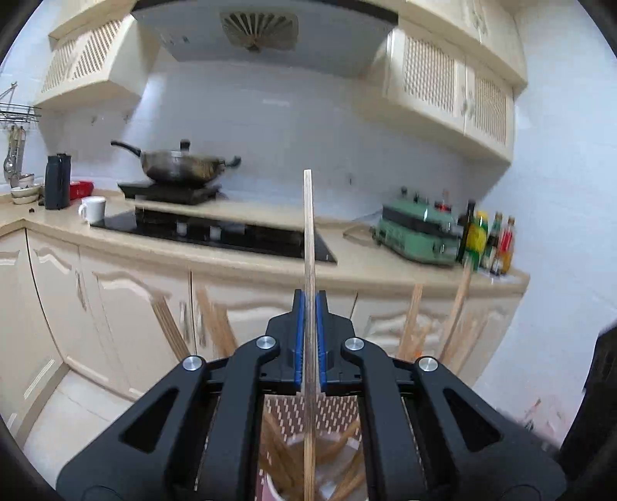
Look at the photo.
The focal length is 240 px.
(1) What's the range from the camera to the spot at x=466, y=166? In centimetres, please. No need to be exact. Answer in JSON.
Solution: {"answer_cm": 111}
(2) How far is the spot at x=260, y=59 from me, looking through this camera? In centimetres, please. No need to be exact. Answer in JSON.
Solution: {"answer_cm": 85}
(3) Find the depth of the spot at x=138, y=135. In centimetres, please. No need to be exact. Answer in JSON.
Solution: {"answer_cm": 87}
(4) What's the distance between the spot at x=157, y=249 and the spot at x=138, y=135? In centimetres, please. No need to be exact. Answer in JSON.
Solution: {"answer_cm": 82}
